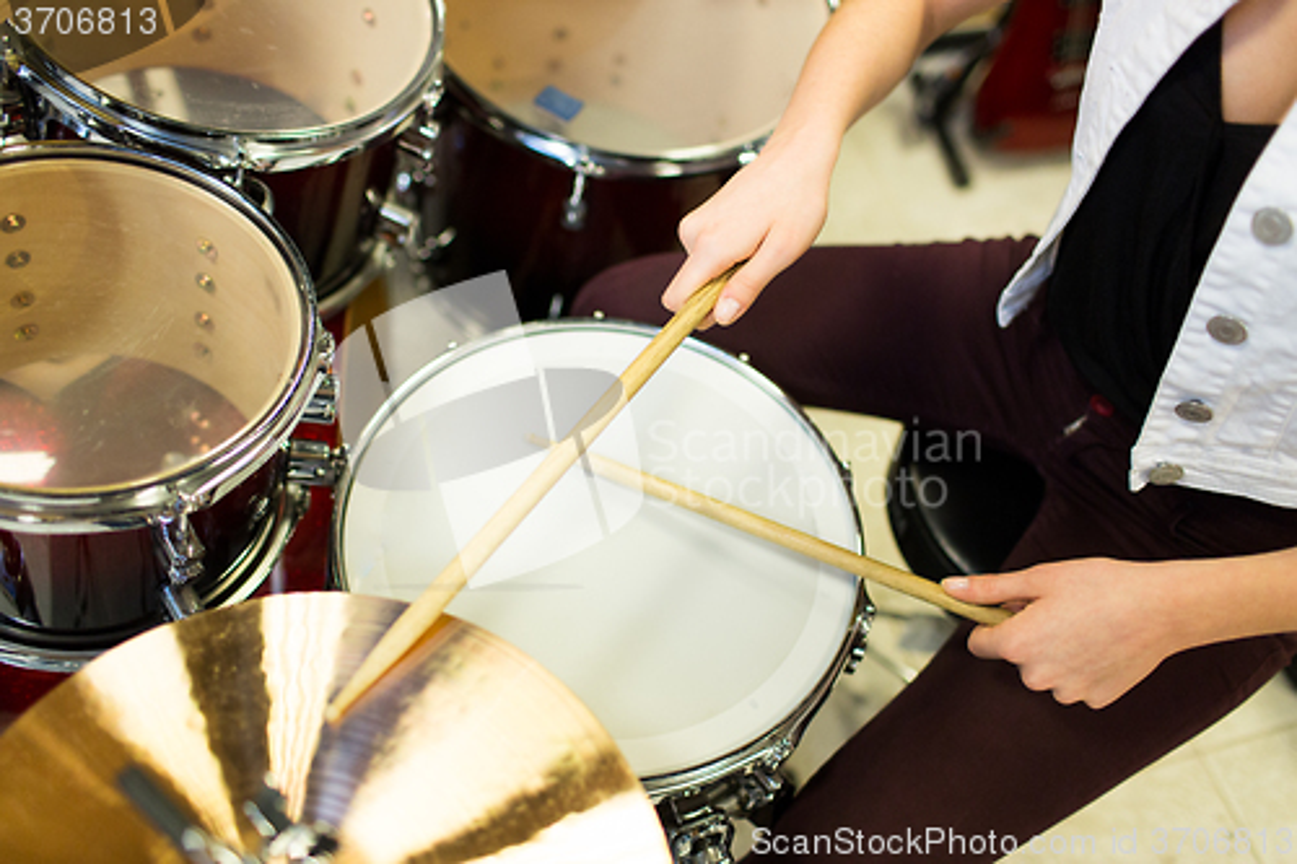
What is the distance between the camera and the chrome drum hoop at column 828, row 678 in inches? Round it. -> 40 in
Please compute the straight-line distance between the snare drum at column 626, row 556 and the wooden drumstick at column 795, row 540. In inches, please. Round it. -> 5 in
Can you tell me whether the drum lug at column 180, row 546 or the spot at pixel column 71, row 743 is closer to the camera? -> the spot at pixel column 71, row 743
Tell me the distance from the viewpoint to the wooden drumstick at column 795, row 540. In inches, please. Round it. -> 40 in
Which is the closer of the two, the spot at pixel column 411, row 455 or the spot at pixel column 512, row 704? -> the spot at pixel column 512, row 704
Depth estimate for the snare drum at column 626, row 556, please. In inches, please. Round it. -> 42 in
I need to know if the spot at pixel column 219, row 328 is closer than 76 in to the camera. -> yes
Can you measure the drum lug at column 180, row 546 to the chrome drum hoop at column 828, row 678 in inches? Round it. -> 17 in
